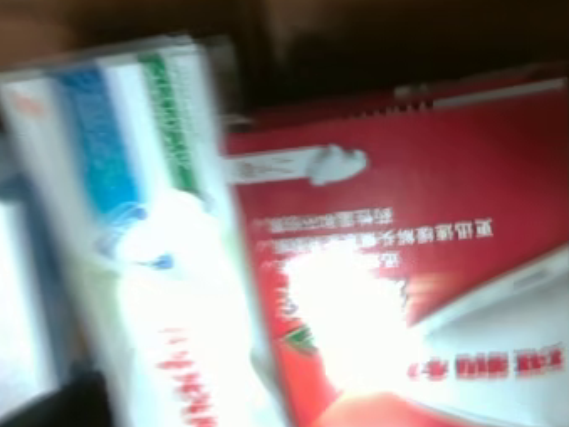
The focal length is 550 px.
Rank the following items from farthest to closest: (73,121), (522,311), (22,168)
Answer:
(22,168) > (73,121) > (522,311)

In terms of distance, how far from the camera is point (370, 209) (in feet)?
0.361

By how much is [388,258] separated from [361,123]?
0.029 m

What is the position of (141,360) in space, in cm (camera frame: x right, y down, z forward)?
(-3.8, 4.0, 15.3)

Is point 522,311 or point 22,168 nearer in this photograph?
point 522,311

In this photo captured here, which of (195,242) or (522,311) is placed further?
(195,242)

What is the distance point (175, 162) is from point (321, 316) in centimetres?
4.8

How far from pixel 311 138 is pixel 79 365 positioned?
4.18 inches

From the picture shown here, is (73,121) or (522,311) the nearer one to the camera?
(522,311)

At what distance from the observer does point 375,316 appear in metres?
0.119

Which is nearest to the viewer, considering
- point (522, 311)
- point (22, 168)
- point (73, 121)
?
point (522, 311)

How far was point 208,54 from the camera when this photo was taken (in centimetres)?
12.1

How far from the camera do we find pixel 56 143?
0.438 ft

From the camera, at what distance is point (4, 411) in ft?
0.535

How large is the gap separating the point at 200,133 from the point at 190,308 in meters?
0.046

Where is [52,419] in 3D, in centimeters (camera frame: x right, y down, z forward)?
(-3.2, 2.9, 8.1)

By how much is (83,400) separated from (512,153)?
86 millimetres

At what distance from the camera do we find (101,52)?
0.150 metres

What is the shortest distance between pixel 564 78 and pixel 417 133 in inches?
1.11

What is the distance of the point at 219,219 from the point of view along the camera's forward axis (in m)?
0.128

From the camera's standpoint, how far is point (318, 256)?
0.118m

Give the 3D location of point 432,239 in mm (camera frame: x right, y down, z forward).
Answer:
(30, 5, 109)

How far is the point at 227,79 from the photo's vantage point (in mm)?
141
